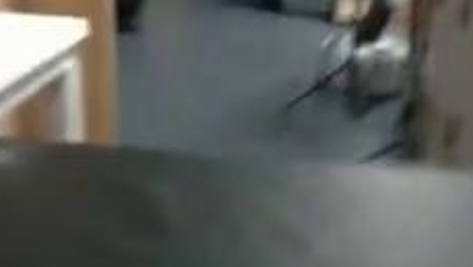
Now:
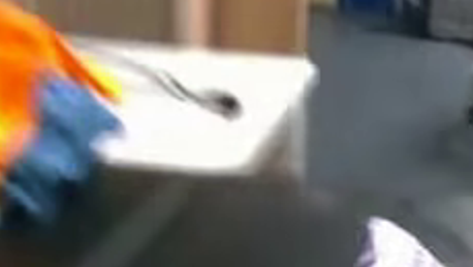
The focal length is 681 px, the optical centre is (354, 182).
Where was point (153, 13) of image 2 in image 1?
out of view
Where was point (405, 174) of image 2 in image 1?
[244, 149]
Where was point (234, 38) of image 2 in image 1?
[39, 4]
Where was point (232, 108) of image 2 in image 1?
out of view
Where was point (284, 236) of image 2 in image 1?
out of view
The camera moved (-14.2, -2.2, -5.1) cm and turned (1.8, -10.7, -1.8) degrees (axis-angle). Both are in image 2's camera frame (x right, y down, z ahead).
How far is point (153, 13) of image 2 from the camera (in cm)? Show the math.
In image 1: out of view, so can't triangulate
Depth ≈ 185.6 cm
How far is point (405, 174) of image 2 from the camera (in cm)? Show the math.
In image 1: (244, 149)
Lens distortion: small
Without the rotation = (244, 149) rotated by (-1.8, 10.7, 1.8) degrees = (373, 169)
Disparity in x = 373 - 405 = -32 px
Pixels from centre = 373 - 354 = 19 px
Depth = (focal length · move right - pixels from centre · move ahead) / disparity = (681 · (-14.2) - 19 · (-5.1)) / (-32) = (-9670.2 - (-96.9)) / (-32) = -9573.3 / (-32) = 299.2 cm
